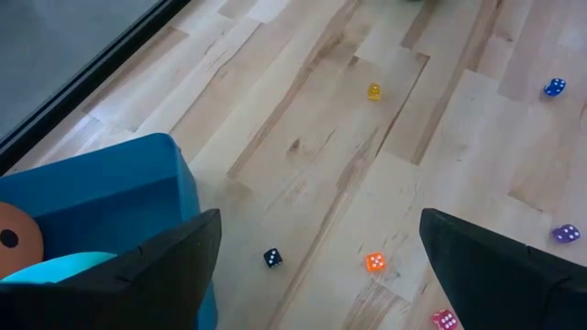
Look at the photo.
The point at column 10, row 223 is 38 mm above the work surface.
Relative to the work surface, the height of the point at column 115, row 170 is 28 mm.
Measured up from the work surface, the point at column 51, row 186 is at 34 mm.
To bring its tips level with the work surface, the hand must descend 182 mm.
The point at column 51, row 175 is 48 mm above the work surface.
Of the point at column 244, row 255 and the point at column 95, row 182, the point at column 95, row 182 is higher.
